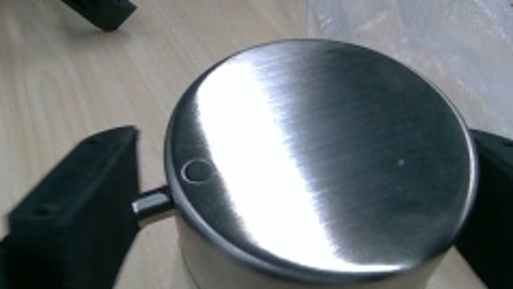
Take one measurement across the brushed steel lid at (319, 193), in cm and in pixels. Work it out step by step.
Physical size ≈ 4.0 cm
Edge pixels: (181, 102), (431, 268)
Apparent size = sqrt((431 - 181)^2 + (268 - 102)^2) = 300 px
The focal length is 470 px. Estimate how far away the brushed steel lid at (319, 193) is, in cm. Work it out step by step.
Depth = focal length * physical size / apparent size = 470 * 4.0 / 300 = 6.3 cm
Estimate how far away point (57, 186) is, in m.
0.072
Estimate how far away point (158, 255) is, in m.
0.181
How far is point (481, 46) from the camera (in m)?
0.161
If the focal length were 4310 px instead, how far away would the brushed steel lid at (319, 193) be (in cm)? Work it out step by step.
Depth = focal length * physical size / apparent size = 4310 * 4.0 / 300 = 57.5 cm
